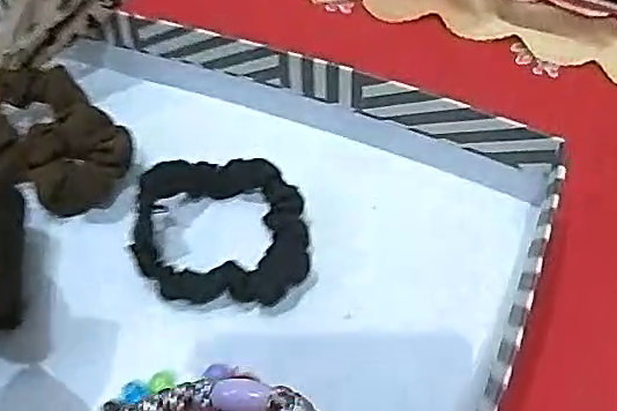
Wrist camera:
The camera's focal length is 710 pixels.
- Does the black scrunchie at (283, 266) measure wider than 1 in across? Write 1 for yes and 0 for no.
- 1
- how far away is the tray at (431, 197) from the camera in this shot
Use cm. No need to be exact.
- Estimated at 26 cm.
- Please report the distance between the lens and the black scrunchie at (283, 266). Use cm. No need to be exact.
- 24 cm or so.
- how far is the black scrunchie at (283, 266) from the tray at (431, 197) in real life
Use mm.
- approx 65 mm
